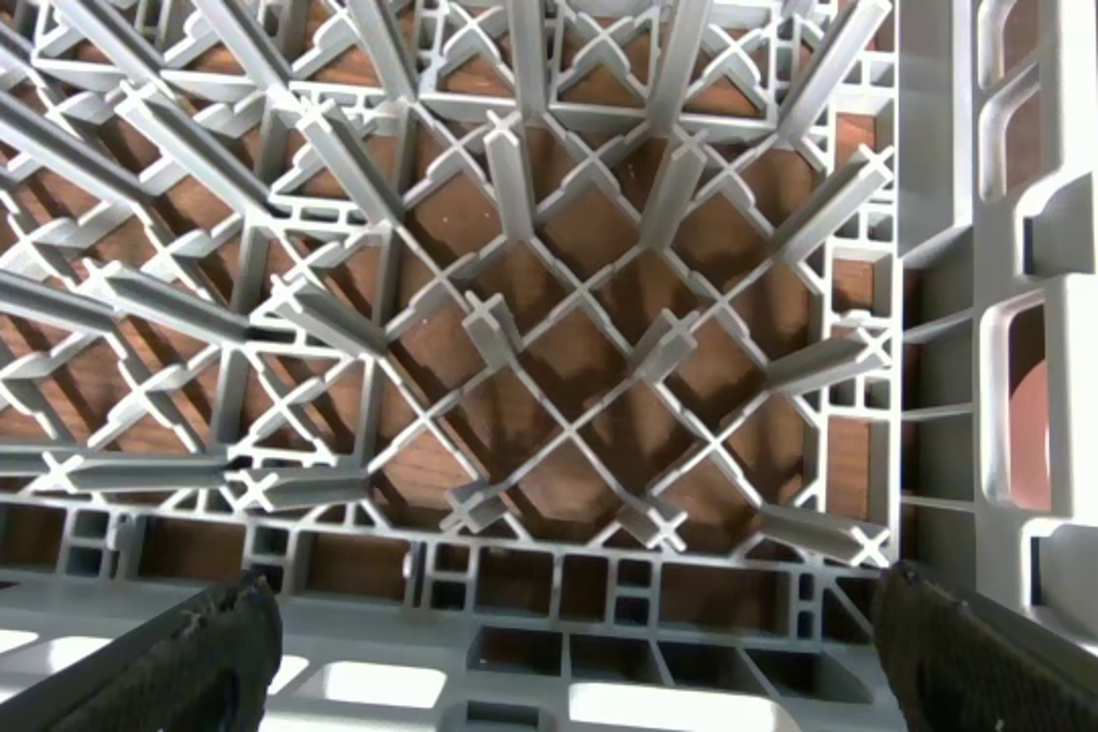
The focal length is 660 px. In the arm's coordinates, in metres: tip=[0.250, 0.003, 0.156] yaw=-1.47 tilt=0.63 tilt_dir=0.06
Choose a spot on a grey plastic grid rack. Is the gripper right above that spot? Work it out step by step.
Grey plastic grid rack: at (43, 72)
Spot straight below the gripper: (554, 526)
Offset right in the image: about -0.218 m
Offset up in the image: about 0.185 m
Image right, in the arm's axes = (cos(yaw), sin(yaw)) = (cos(-1.47), sin(-1.47)) = (0.101, -0.995)
Image up, in the arm's axes = (-sin(yaw), cos(yaw)) = (0.995, 0.101)
Move = offset right * image right + offset up * image up = -0.218 * (0.101, -0.995) + 0.185 * (0.995, 0.101) = (0.162, 0.236) m
Goal = tip + move = (0.250, 0.003) + (0.162, 0.236) = (0.412, 0.239) m
Length of the move = sqrt(0.162^2 + 0.236^2) = 0.286 m
Lined up (within 0.02 m)? 0.286 >= 0.02, so no
